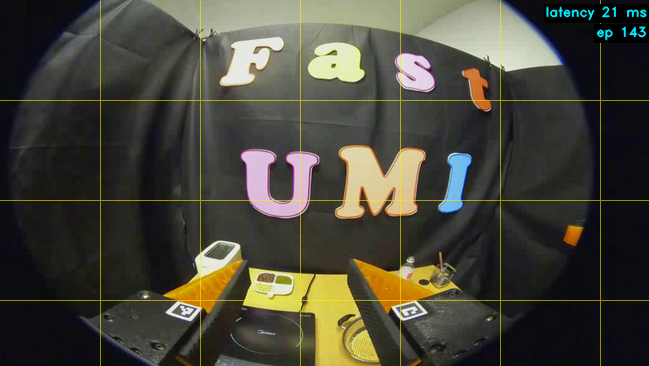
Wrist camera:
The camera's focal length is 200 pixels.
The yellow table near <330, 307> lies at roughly 56.7 cm from the camera.
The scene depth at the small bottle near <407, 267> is 63.5 cm.
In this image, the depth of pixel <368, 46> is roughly 65.5 cm.
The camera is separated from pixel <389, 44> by 65.7 cm.
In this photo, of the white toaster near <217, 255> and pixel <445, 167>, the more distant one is pixel <445, 167>.
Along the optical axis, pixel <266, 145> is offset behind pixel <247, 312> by 24.4 cm.
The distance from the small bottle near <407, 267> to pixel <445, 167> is 48.3 cm.
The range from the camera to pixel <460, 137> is 71.3 cm.
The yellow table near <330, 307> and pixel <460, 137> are 93.2 cm apart.
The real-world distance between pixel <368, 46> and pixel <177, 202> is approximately 115.1 cm.
